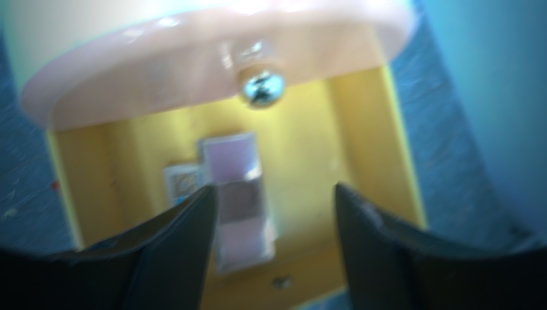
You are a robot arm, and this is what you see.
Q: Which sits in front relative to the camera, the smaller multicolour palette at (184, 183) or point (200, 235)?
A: Point (200, 235).
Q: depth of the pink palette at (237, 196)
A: 21.9 centimetres.
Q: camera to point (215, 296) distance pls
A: 21.3 centimetres.
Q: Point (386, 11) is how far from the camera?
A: 12.5 centimetres.
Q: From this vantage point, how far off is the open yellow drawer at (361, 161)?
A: 25.1 centimetres.
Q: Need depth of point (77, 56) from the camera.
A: 9.3 centimetres.
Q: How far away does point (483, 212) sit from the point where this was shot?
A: 42.9 centimetres.
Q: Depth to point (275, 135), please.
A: 24.9 centimetres.
